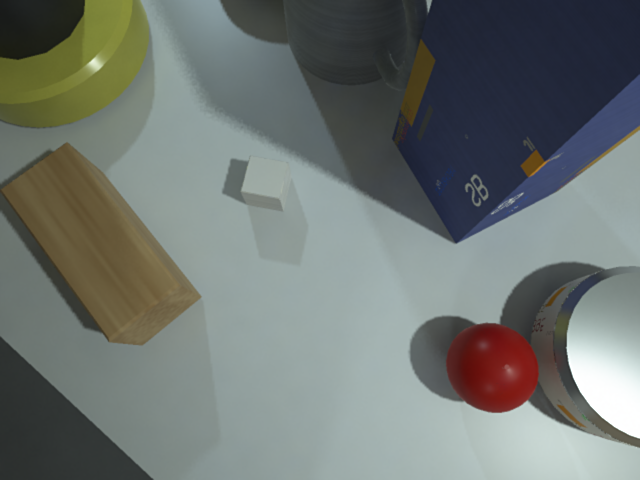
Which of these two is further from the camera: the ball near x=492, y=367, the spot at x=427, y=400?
The spot at x=427, y=400.
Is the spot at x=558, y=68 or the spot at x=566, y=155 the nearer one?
The spot at x=558, y=68.
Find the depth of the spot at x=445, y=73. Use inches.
~7.6 inches.
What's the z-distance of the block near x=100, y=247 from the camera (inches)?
~8.9 inches.
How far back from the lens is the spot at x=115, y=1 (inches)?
~10.8 inches.
